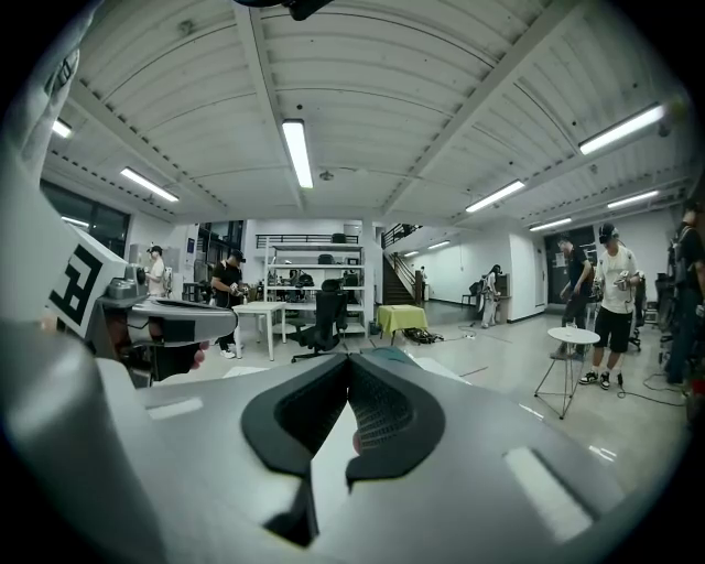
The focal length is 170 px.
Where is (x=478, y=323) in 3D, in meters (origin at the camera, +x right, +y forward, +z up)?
(3.396, 3.704, -1.273)

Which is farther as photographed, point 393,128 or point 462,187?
point 462,187

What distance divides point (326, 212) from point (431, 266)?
417.9 cm

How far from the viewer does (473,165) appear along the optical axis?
1.978 meters

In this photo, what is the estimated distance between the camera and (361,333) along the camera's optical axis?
11.488ft

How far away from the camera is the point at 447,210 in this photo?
3704mm

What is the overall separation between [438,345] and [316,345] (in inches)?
85.48

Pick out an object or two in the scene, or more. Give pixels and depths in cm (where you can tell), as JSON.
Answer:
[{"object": "container", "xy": [392, 354], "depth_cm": 56.6}, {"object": "person", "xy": [611, 304]}, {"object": "side table", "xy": [573, 336]}]

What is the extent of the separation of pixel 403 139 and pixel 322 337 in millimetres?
2683

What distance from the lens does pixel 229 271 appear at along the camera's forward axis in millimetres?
2267

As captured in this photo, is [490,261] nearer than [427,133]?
No

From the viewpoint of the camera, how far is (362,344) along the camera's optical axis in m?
2.889

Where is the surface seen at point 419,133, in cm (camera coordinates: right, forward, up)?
(84.6, 160.9, 176.5)

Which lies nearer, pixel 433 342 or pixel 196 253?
pixel 433 342

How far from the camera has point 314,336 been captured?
1.828 metres

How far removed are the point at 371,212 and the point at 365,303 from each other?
217.7cm

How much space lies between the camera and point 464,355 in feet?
7.158

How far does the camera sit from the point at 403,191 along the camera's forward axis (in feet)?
8.965
